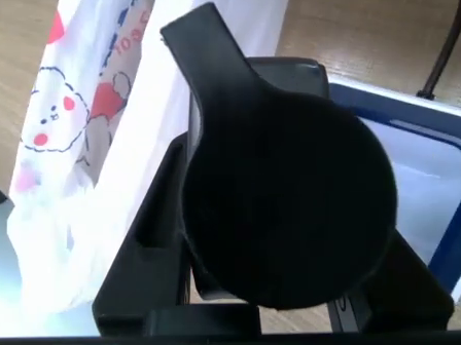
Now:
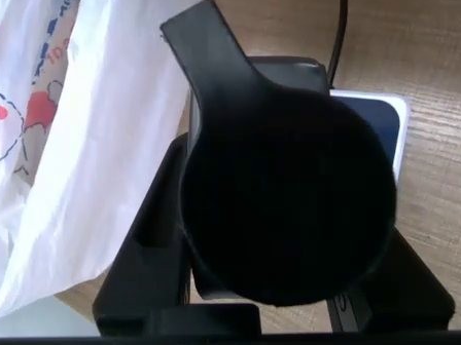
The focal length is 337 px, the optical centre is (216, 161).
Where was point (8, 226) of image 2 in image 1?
[69, 217]
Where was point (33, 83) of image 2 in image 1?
[100, 74]
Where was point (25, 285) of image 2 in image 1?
[80, 283]
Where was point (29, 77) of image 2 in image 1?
[97, 68]
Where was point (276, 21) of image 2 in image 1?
[370, 15]
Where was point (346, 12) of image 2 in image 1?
out of view
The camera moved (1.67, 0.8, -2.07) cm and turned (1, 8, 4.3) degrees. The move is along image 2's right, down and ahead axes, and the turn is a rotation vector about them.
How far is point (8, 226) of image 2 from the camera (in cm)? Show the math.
In image 1: (69, 217)
Lens distortion: small
Without the rotation = (69, 217) rotated by (-1, -8, -4.3) degrees = (14, 241)
Parallax in y = 241 - 226 = 15 px
Pixels from centre = 241 - 161 = 80 px
Depth = (focal length * move down - pixels from centre * move ahead) / parallax = (337 * 0.8 - 80 * (-2.07)) / 15 = (269.6 - (-165.6)) / 15 = 435.2 / 15 = 29.0 cm
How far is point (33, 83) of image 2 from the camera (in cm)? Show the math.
In image 1: (100, 74)
Lens distortion: small
Without the rotation = (100, 74) rotated by (-1, -8, -4.3) degrees = (38, 86)
Parallax in x = 38 - 33 = 5 px, too small to triangulate
Estimated depth: about 28.5 cm
